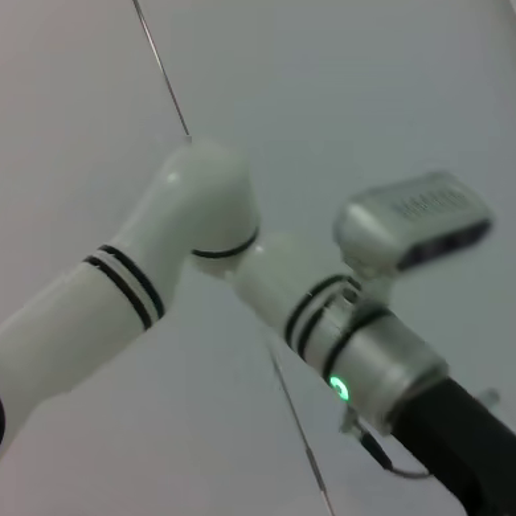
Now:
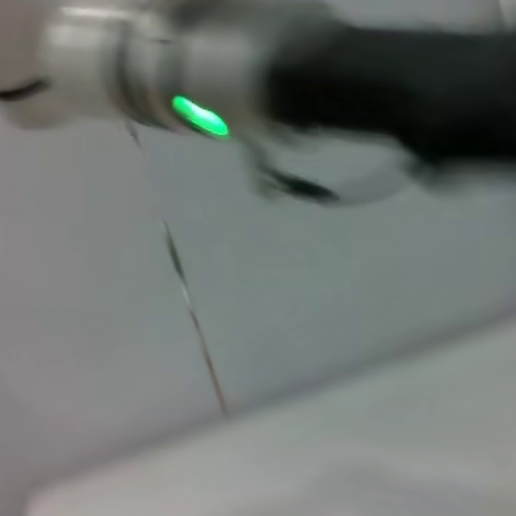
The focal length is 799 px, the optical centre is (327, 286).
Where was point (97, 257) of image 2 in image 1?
[241, 477]
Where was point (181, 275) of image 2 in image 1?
[322, 491]
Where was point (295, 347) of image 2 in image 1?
out of view
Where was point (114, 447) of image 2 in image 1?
out of view
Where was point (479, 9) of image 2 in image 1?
out of view
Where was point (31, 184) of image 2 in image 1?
[180, 411]
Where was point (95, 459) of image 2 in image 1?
out of view
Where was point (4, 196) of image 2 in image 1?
[157, 424]
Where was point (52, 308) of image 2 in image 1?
out of view
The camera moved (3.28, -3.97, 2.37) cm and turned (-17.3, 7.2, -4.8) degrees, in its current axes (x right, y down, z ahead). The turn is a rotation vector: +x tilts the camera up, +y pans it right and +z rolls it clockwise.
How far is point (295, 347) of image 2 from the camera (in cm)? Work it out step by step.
Match in image 1: out of view, so can't triangulate
Depth ≈ 91.5 cm
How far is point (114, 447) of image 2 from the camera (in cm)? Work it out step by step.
Match in image 1: out of view, so can't triangulate
Depth ≈ 87.6 cm
